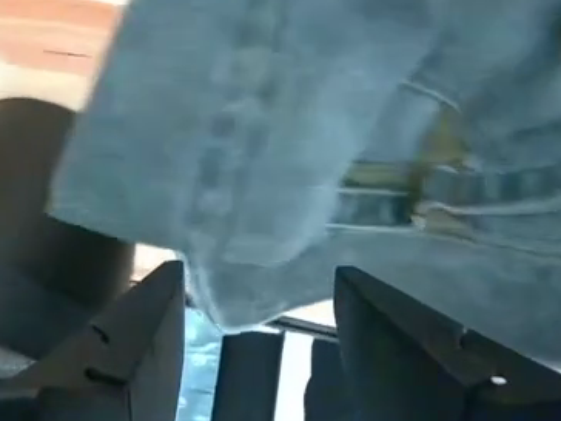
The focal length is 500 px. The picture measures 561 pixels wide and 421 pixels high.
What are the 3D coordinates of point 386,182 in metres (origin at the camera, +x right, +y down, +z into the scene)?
(0.037, -0.010, 0.184)

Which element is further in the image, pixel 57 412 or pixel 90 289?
pixel 90 289

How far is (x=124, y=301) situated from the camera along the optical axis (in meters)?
0.082

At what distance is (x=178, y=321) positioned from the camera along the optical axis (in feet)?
0.285

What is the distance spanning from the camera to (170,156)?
0.407 feet

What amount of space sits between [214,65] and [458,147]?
0.095 meters

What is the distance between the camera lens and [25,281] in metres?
0.150

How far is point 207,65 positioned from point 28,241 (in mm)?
89

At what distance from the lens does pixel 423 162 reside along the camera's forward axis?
180mm

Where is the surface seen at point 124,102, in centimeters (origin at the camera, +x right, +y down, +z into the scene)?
(-3.8, -2.6, 11.6)

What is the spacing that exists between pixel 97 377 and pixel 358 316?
50 millimetres

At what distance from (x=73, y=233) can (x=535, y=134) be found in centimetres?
15.5

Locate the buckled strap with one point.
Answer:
(463, 187)

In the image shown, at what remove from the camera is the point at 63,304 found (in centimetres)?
15.6

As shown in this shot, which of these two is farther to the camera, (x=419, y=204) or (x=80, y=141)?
(x=419, y=204)

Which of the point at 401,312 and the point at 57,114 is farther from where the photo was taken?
the point at 57,114

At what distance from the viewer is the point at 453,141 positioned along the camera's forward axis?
0.173m

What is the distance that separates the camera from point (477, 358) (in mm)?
71
